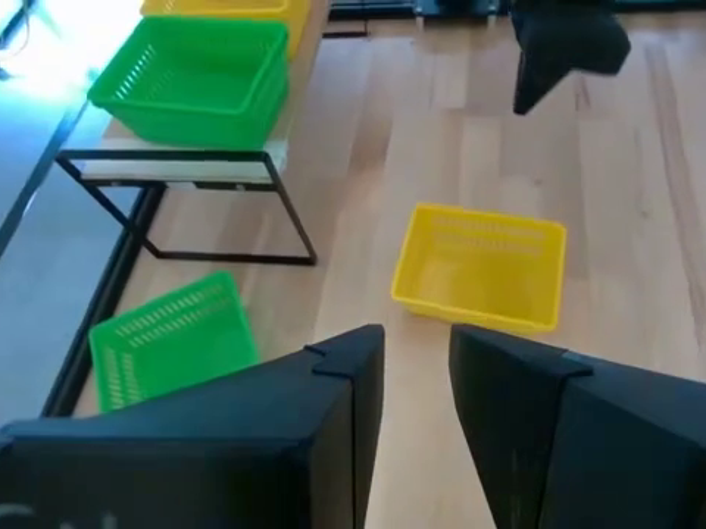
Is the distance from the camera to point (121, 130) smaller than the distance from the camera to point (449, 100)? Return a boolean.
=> true
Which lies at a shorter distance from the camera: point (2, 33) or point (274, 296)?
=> point (274, 296)
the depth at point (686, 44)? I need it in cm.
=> 63.9 centimeters
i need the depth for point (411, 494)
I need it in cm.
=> 42.1 centimeters
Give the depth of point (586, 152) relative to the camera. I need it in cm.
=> 57.3 centimeters
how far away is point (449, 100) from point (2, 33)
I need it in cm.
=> 331.7 centimeters
